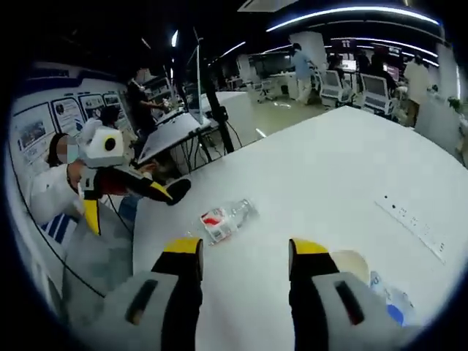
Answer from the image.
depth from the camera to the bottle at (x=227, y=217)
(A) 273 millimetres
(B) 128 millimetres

A

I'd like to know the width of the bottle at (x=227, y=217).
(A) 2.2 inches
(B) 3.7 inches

A

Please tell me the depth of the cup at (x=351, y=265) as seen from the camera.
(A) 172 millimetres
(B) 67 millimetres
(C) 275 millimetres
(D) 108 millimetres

A

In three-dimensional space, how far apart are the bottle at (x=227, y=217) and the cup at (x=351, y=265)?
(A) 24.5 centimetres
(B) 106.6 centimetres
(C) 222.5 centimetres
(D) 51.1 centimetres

A

